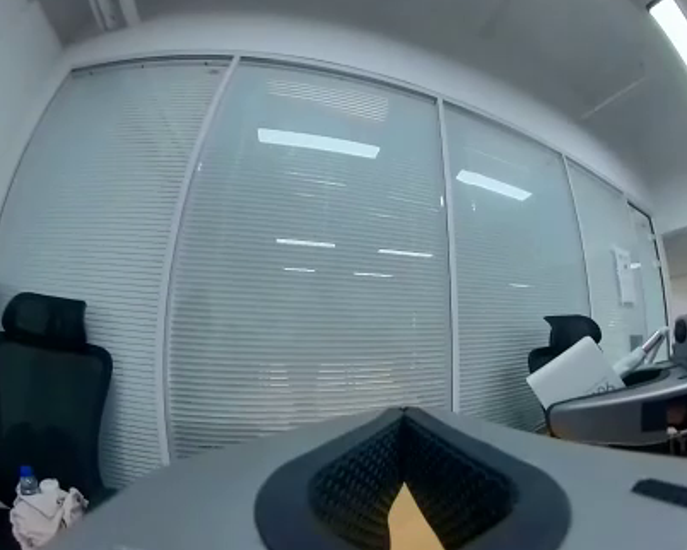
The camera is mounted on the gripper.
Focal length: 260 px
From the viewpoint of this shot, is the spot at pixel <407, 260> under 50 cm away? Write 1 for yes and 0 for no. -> 0
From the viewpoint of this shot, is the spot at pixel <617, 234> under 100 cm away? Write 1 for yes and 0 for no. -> 0
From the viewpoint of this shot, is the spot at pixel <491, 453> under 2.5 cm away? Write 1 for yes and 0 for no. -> 0
